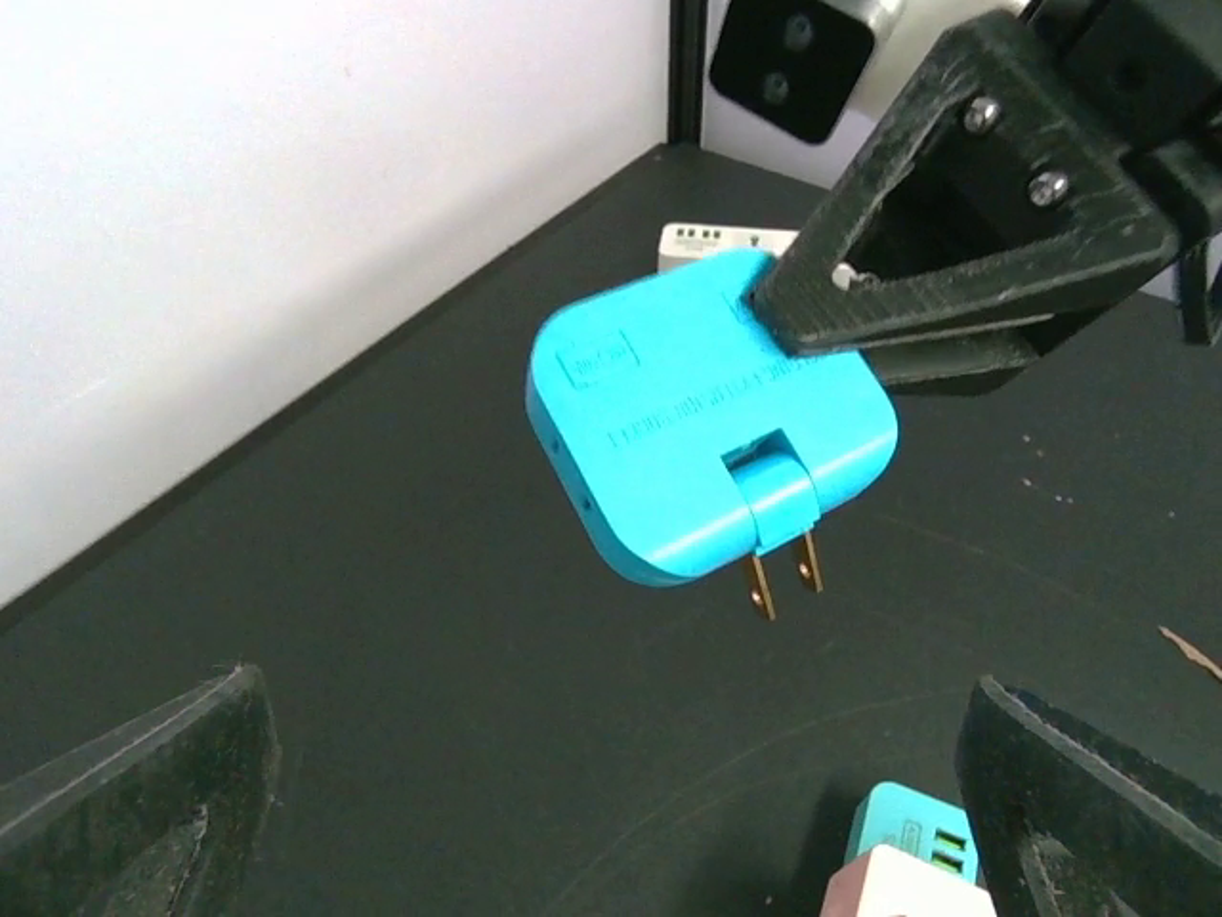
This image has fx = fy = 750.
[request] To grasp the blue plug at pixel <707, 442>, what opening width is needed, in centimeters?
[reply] About 5.5 centimeters.
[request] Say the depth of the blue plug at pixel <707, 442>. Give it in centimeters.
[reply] About 14.0 centimeters.
